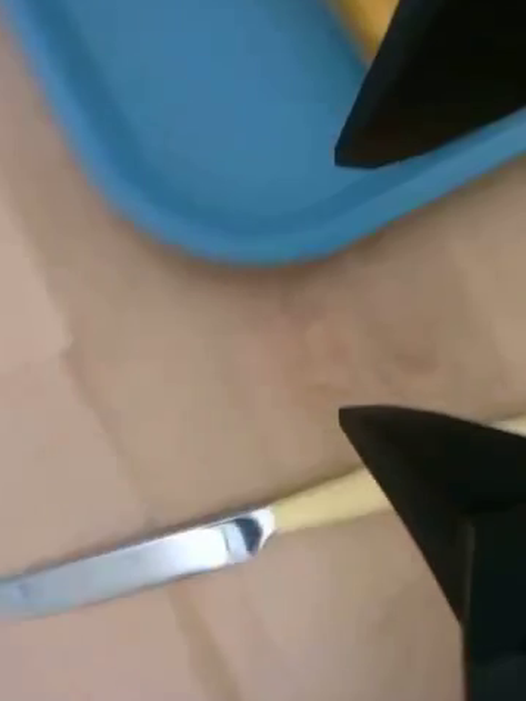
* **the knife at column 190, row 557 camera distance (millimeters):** 174
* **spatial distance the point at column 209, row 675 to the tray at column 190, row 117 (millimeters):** 210
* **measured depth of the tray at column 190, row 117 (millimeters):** 183
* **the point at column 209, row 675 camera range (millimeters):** 177
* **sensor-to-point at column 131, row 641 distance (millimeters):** 175
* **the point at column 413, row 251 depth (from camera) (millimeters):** 190
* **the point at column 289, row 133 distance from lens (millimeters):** 187
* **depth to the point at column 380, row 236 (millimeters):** 189
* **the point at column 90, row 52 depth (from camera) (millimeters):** 181
